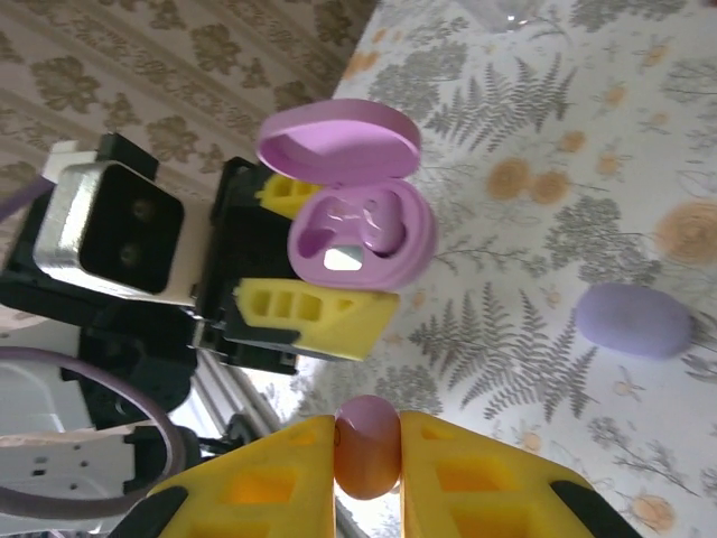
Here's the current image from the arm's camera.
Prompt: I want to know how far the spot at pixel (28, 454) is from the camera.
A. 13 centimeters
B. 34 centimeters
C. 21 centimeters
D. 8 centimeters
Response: B

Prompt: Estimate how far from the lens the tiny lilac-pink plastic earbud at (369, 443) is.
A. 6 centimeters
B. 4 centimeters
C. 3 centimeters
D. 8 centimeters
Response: D

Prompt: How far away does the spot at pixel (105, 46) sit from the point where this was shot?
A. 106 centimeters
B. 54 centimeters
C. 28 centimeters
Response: B

